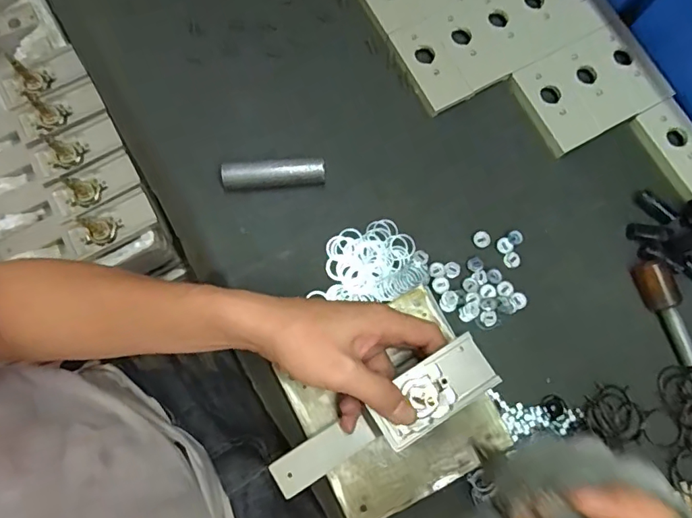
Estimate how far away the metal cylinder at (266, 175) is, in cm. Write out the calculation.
Opposite edges: (220, 178), (325, 170)
Actual span ≈ 9.7 cm
Apparent span = sqrt((325 - 220)^2 + (178 - 170)^2) = 105 px
Focal length ≈ 500 px
Distance from the camera = focal length * actual span / apparent span = 500 * 9.7 / 105 = 46.2 cm
